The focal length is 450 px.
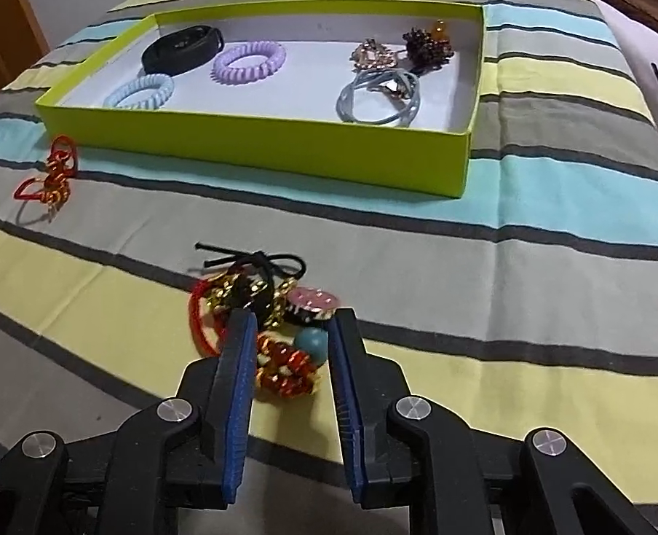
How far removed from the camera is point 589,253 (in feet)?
0.521

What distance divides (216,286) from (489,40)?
0.252m

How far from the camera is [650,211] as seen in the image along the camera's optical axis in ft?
0.541

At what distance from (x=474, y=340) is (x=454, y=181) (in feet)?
0.228

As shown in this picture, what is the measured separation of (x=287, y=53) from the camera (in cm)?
29.1

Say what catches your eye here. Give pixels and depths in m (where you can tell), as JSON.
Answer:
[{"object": "lime green tray", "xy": [262, 145], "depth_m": 0.201}, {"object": "red cord bracelet", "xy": [53, 178]}]

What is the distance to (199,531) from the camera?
0.117 metres

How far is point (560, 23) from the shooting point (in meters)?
0.281

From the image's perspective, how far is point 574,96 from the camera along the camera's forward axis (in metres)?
0.217

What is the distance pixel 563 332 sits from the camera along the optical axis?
0.142 m

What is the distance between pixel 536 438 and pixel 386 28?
28.2 cm

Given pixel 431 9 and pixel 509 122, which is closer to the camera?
pixel 509 122

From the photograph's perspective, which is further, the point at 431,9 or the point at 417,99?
the point at 431,9

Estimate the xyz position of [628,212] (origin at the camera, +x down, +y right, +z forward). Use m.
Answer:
(-0.020, 0.135, 0.167)

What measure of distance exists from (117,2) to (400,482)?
149.3 centimetres

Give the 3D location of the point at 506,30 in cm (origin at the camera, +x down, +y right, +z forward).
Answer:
(-16.7, 13.5, 27.7)

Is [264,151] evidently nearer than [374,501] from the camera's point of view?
No

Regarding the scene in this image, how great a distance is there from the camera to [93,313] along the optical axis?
0.173 m
